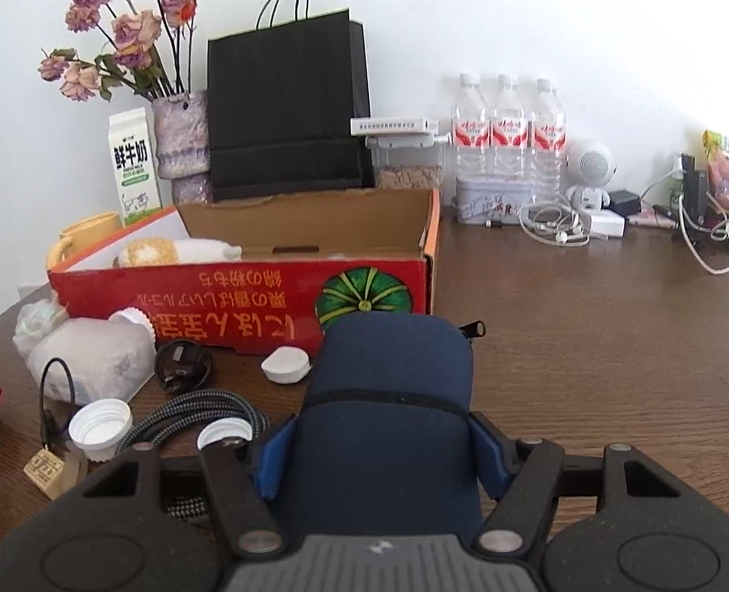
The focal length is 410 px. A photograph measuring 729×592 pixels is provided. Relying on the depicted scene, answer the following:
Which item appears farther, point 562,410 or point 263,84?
point 263,84

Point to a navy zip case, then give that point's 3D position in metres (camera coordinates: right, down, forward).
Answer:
(390, 401), at (0.008, 0.030, 0.117)

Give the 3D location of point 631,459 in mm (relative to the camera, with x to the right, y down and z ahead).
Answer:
(59, 35, 72)

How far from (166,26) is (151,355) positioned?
0.543 m

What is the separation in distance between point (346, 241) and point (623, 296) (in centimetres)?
30.2

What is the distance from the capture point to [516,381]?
0.234m

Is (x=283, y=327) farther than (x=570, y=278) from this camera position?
No

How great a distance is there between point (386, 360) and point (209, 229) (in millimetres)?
426

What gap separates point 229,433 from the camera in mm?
192

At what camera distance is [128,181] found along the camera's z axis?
0.600 meters

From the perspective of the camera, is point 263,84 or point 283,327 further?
point 263,84

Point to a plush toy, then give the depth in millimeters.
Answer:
(178, 252), 344 millimeters

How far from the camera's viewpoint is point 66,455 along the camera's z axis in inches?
6.86

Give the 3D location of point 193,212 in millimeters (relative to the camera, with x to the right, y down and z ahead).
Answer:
(-216, -108, 482)

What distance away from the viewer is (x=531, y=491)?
0.067 meters

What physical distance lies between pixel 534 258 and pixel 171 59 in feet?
2.376

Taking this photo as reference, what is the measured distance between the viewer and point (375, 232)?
456 mm

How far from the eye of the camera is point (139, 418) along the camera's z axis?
21.7 cm

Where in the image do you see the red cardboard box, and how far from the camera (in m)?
(239,307), 0.259 m

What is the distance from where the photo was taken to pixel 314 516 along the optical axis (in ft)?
0.314
